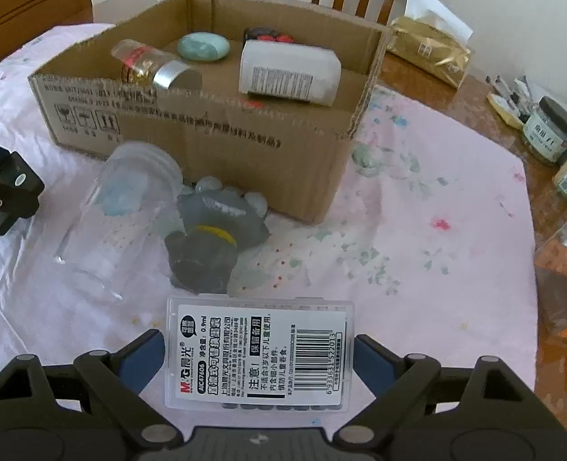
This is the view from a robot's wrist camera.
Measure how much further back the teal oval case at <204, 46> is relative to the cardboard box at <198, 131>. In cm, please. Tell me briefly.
Roughly 11.8 cm.
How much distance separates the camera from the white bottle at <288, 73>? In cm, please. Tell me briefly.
Looks like 25.2 cm.
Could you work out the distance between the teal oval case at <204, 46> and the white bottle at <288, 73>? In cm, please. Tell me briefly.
Close to 12.0 cm.
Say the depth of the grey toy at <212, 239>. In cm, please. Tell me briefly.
Maybe 17.1 cm.
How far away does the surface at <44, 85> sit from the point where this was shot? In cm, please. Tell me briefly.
Depth: 18.7 cm.
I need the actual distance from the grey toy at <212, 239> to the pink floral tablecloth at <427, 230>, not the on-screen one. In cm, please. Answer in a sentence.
I'd say 16.7 cm.
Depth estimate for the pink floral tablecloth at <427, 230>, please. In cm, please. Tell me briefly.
Maybe 24.4 cm.
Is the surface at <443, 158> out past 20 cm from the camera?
Yes
